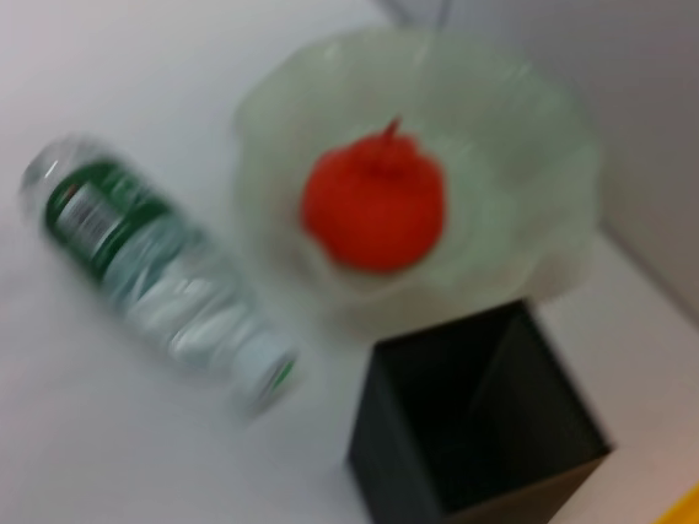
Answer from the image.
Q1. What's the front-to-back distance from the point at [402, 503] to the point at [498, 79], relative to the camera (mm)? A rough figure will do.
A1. 193 mm

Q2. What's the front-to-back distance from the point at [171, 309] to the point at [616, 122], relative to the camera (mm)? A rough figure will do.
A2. 72 mm

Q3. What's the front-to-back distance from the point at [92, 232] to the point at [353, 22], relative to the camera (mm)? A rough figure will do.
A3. 208 mm

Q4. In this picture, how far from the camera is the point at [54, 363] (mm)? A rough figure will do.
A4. 401 mm

